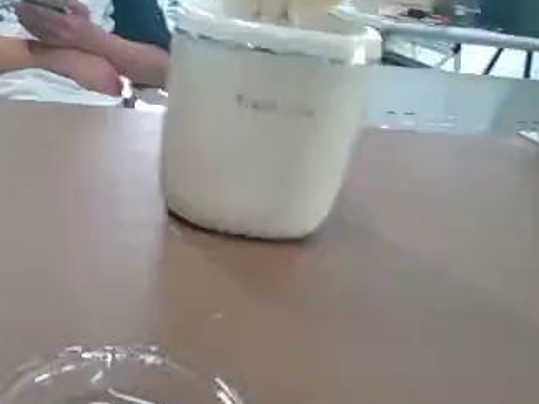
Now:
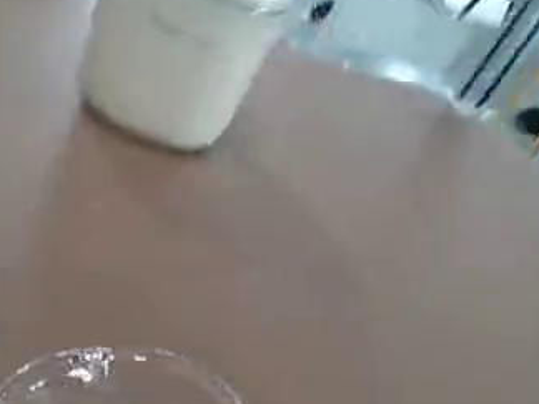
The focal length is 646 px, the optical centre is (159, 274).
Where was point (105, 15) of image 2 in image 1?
[183, 110]
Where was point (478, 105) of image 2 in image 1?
out of view
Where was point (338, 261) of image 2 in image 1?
[518, 325]
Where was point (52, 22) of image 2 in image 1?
[113, 146]
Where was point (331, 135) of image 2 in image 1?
[438, 196]
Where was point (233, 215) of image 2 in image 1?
[375, 297]
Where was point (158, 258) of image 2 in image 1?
[313, 362]
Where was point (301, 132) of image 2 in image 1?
[406, 198]
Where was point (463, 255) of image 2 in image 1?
out of view
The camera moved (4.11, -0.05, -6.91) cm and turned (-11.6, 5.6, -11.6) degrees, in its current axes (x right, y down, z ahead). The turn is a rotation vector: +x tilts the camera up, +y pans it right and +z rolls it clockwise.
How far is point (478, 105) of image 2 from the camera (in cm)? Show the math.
Match in image 1: out of view, so can't triangulate
Depth by eye ~ 88.4 cm
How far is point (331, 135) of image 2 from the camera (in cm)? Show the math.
Match in image 1: (438, 196)
Lens distortion: small
Corrected for the turn = (438, 196) rotated by (11.6, -5.6, 11.6) degrees = (398, 117)
Disparity in x = 398 - 331 = 67 px
Pixels from centre = 398 - 159 = 239 px
Depth = (focal length * move right - pixels from centre * move ahead) / disparity = (646 * 4.11 - 239 * (-6.91)) / 67 = (2655.06 - (-1651.49)) / 67 = 4306.55 / 67 = 64.3 cm
